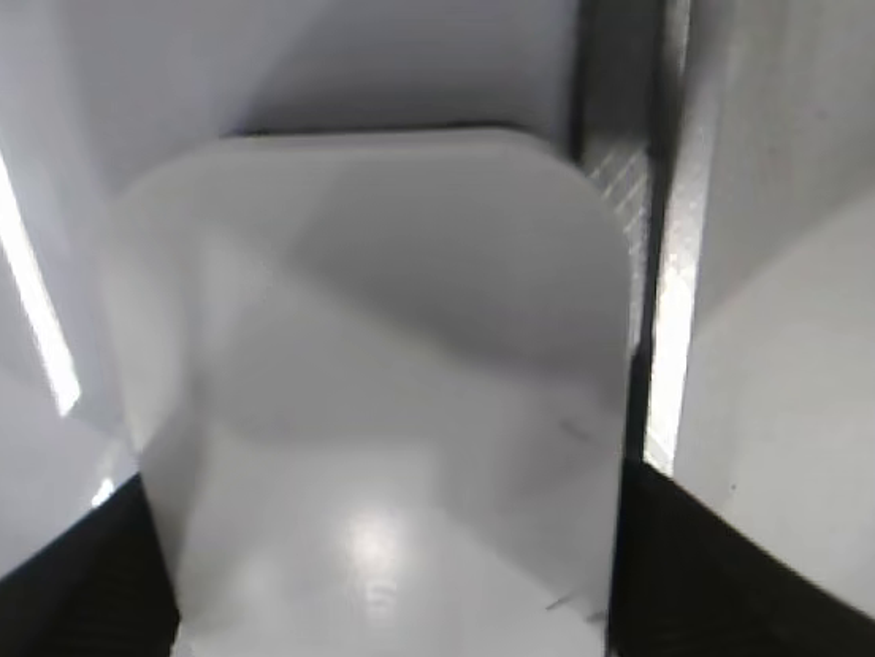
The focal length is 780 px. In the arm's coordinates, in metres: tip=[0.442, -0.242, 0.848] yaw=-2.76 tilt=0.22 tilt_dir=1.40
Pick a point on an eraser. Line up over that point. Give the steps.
Eraser: at (381, 446)
Going straight down, the gripper lands at: (390, 515)
Offset right in the image ~ -0.001 m
Offset up in the image ~ 0.024 m
Image right, in the arm's axes = (cos(yaw), sin(yaw)) = (cos(-2.76), sin(-2.76)) = (-0.928, -0.372)
Image up, in the arm's axes = (-sin(yaw), cos(yaw)) = (0.372, -0.928)
Move = offset right * image right + offset up * image up = -0.001 * (-0.928, -0.372) + 0.024 * (0.372, -0.928) = (0.010, -0.022) m
Goal = tip + move = (0.442, -0.242) + (0.010, -0.022) = (0.452, -0.264) m
Distance to move = sqrt(0.010**2 + (-0.022)**2) = 0.024 m
Lined up before moving (within 0.02 m)? 0.024 >= 0.02, so no
